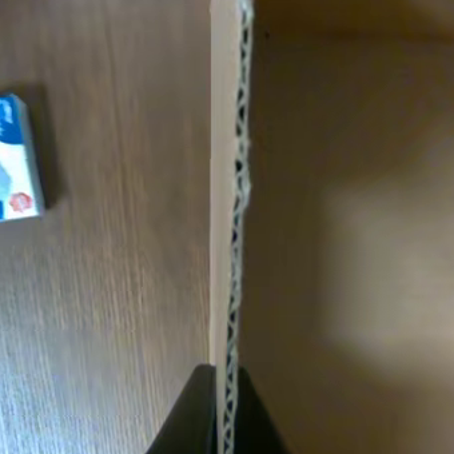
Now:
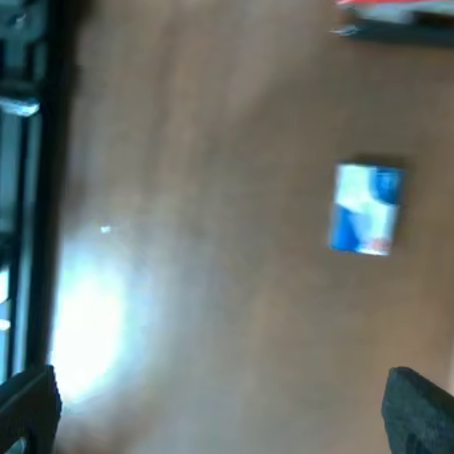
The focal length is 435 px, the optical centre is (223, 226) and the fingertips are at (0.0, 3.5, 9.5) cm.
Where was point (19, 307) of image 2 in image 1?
out of view
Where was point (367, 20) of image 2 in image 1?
out of view
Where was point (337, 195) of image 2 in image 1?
out of view
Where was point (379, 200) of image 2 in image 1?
[6, 141]
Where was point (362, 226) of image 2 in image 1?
out of view
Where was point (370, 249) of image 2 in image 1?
[14, 211]
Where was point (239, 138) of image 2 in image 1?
out of view
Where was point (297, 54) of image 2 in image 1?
out of view
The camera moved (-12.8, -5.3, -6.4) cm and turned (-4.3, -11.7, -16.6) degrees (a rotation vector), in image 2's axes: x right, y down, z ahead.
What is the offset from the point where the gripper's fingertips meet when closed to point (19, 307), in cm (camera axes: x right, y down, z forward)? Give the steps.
Same point in image 1: out of view, so can't triangulate
Estimated depth: about 29.9 cm
Right of the camera = (x - centre x) * depth / focal length = (19 - 223) * 29.9 / 435 = -14.0 cm
Down from the camera = (y - centre y) * depth / focal length = (307 - 226) * 29.9 / 435 = 5.6 cm
From the fingertips = (right, down, depth) - fingertips = (-14.0, 5.6, 29.9) - (0.0, 3.5, 9.5) = (-14.0, 2.1, 20.4) cm
Would the fingertips close on that exact spot? no
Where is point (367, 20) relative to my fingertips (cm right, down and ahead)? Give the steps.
Same point in image 1: out of view, so can't triangulate
Estimated depth: about 24.0 cm
Right of the camera: about 8.1 cm
Down from the camera: about -11.5 cm
From the fingertips = (right, down, depth) - fingertips = (8.1, -11.5, 24.0) - (0.0, 3.5, 9.5) = (8.1, -15.0, 14.5) cm
Would the fingertips close on that exact spot? no
